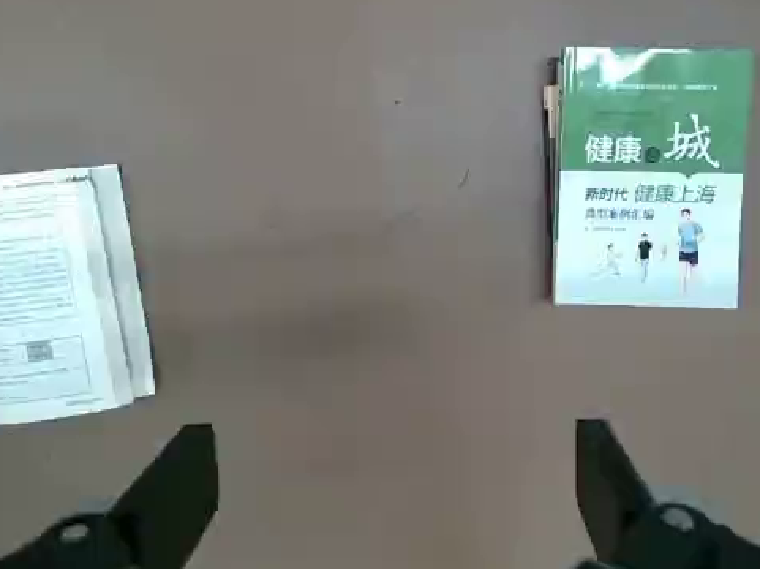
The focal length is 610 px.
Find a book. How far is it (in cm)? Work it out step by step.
Position in the image: (38, 334)
Edges: (16, 174), (42, 419)
Span in pixels = √((42 - 16)² + (419 - 174)²) = 246 px
Actual span ≈ 24.2 cm
Depth = focal length × actual span / span in pixels = 610 × 24.2 / 246 = 60.0 cm
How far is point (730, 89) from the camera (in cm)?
55.2
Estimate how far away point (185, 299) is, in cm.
62.0
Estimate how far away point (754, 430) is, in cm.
63.1
